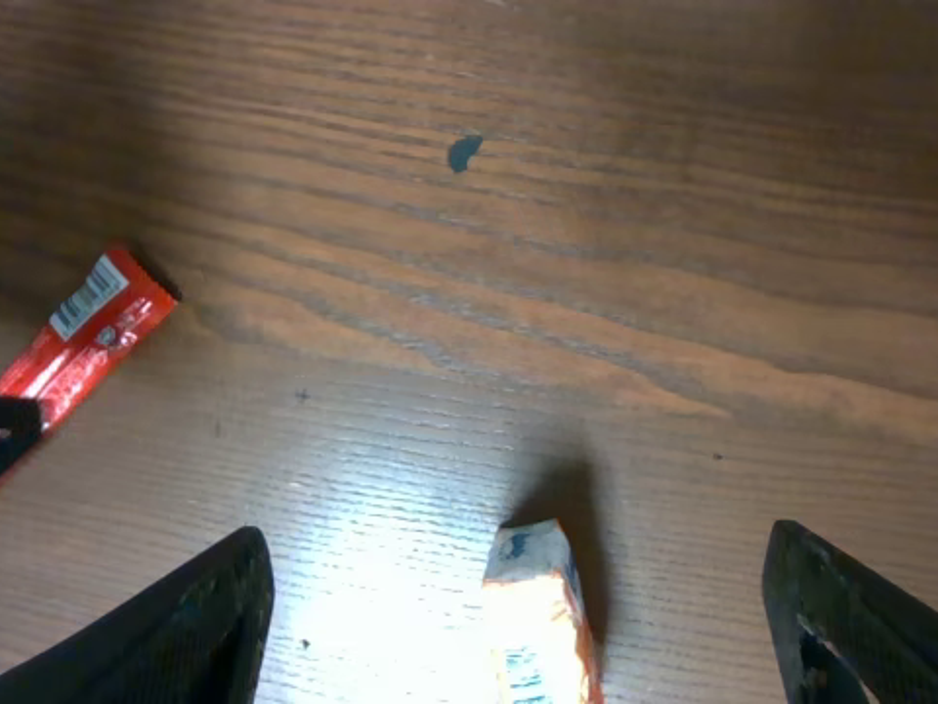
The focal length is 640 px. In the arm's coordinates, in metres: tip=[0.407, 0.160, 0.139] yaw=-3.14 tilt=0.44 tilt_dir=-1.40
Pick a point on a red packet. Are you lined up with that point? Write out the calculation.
Red packet: pixel (120, 304)
Going straight down, the gripper lands at: (539, 441)
Gap right in the picture ≈ -0.162 m
Gap up in the picture ≈ 0.051 m
Picture right, in the arm's axes = (cos(yaw), sin(yaw)) = (cos(-3.14), sin(-3.14)) = (-1.000, -0.002)
Picture up, in the arm's axes = (-sin(yaw), cos(yaw)) = (0.002, -1.000)
Move = gap right × picture right + gap up × picture up = -0.162 × (-1.000, -0.002) + 0.051 × (0.002, -1.000) = (0.162, -0.051) m
New position = tip + move = (0.407, 0.160) + (0.162, -0.051) = (0.569, 0.109) m
Distance to move = √(0.162² + (-0.051)²) = 0.170 m
Lined up (within 0.02 m)? 0.170 ≥ 0.02, so no
